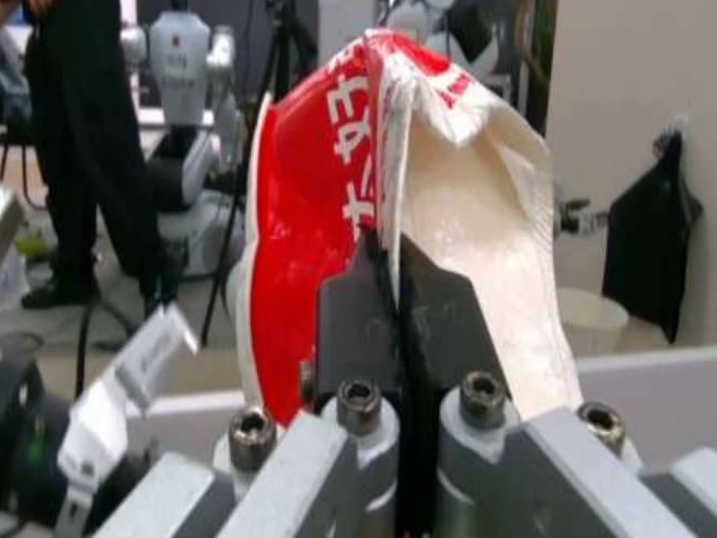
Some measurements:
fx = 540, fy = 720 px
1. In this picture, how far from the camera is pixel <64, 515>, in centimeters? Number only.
26.6
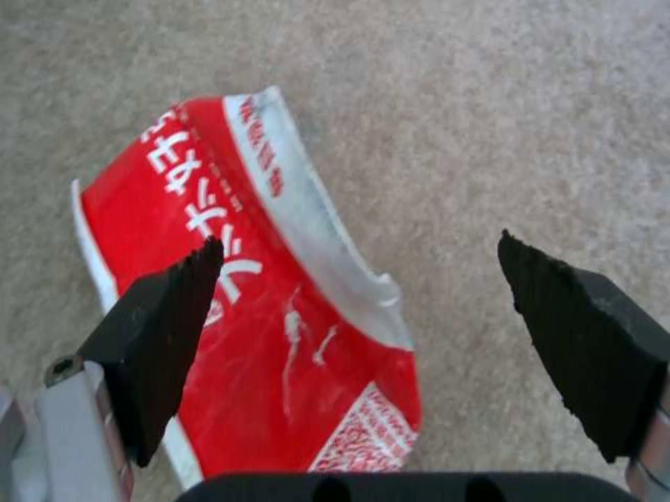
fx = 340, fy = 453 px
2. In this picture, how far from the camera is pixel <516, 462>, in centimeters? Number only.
15.2
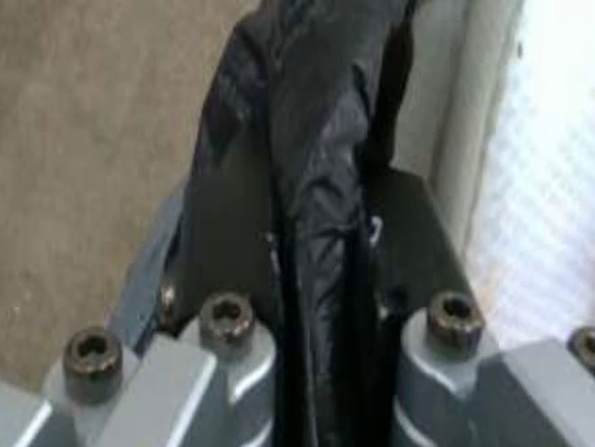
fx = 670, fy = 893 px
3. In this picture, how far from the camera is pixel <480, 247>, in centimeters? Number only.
12.6
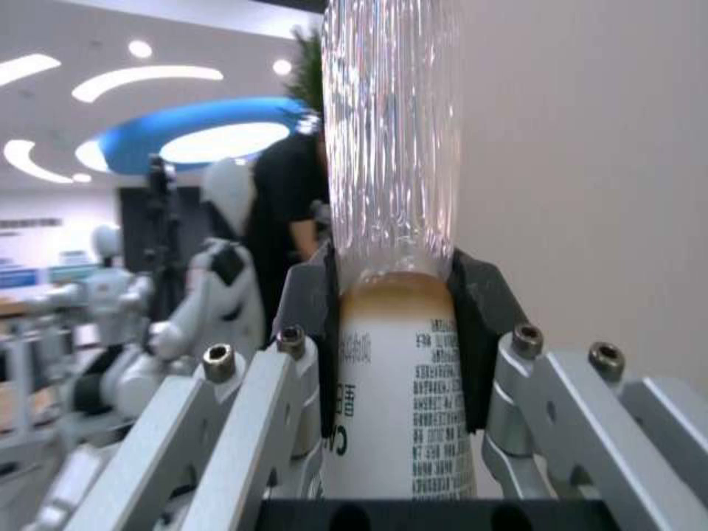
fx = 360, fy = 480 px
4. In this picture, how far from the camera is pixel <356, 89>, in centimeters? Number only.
10.5
